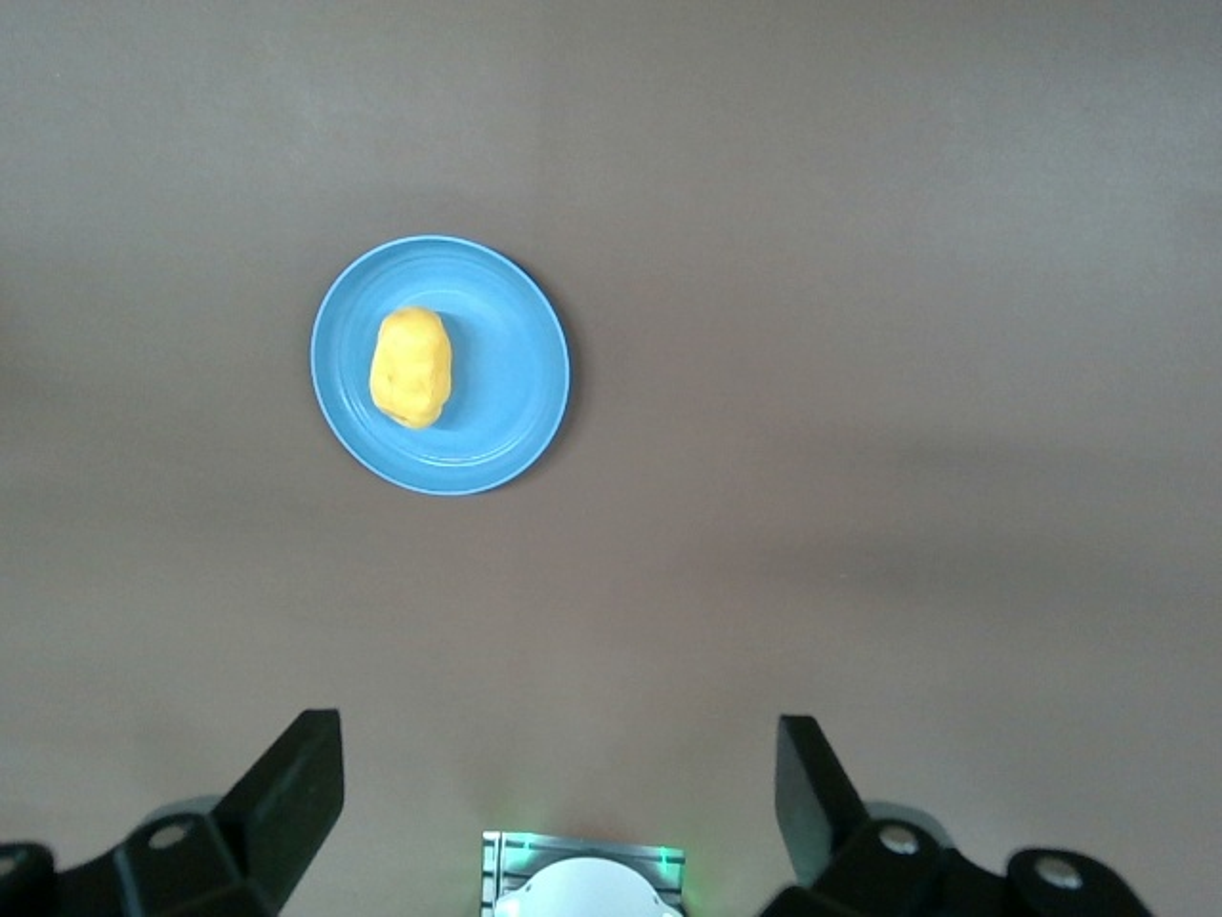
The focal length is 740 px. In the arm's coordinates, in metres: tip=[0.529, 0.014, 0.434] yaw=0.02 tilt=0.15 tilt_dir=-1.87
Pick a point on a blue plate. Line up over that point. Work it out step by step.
Blue plate: at (503, 411)
Going straight down, the gripper lands at: (622, 395)
Offset right in the image: about -0.094 m
Offset up in the image: about -0.012 m
Image right, in the arm's axes = (cos(yaw), sin(yaw)) = (cos(0.02), sin(0.02)) = (1.000, 0.020)
Image up, in the arm's axes = (-sin(yaw), cos(yaw)) = (-0.020, 1.000)
Move = offset right * image right + offset up * image up = -0.094 * (1.000, 0.020) + (-0.012) * (-0.020, 1.000) = (-0.094, -0.014) m
Target = tip + move = (0.529, 0.014) + (-0.094, -0.014) = (0.435, 0.000) m
Length of the move = sqrt((-0.094)^2 + (-0.014)^2) = 0.095 m
Lined up before moving (within 0.02 m)? 0.095 >= 0.02, so no
